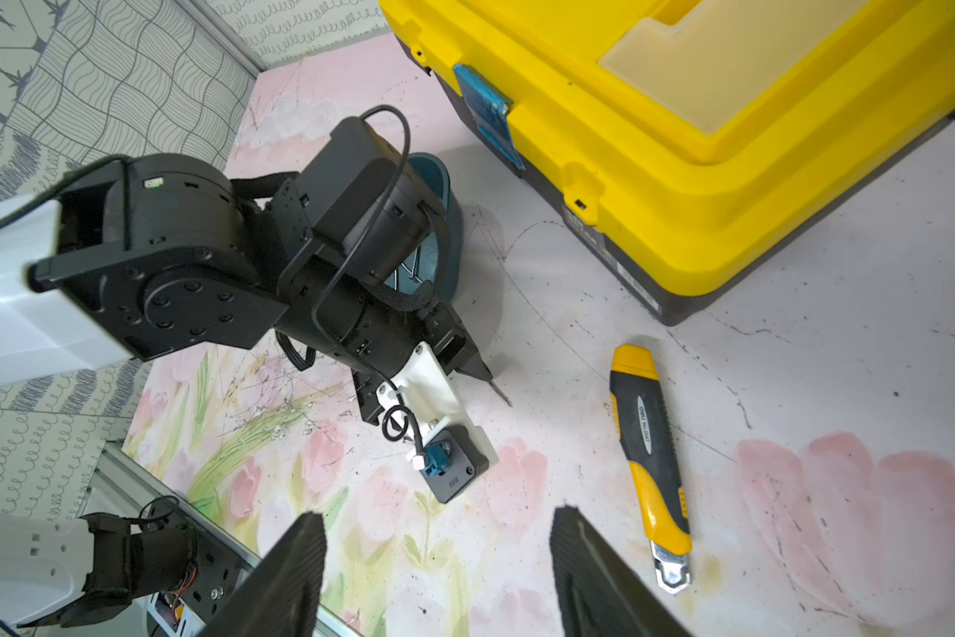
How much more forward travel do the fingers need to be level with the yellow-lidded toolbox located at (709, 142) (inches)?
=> approximately 3.9 in
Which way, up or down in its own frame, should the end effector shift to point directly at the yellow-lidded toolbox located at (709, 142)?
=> up
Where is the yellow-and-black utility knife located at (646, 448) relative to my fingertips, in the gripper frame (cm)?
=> 15.0 cm right, 10.6 cm down and 13.6 cm forward
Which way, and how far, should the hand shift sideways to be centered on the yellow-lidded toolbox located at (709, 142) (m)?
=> 0.109 m right
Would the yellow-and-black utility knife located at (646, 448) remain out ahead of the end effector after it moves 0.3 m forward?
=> no
